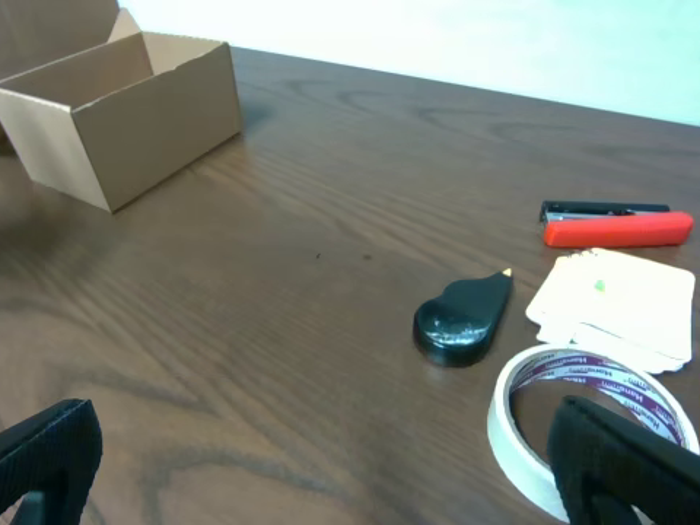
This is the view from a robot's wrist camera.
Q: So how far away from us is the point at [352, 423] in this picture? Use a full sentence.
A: The camera sees the point at [352, 423] at a depth of 10.3 in.
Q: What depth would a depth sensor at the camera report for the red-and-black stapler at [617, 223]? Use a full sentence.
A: Measured from the camera, the red-and-black stapler at [617, 223] is 14.0 in away.
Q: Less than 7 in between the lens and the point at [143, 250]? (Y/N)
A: N
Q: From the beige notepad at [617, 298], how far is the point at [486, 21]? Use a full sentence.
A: The vector from the beige notepad at [617, 298] to the point at [486, 21] has a length of 16.2 in.
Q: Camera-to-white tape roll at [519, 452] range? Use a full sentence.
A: The distance from the camera to the white tape roll at [519, 452] is 8.7 in.
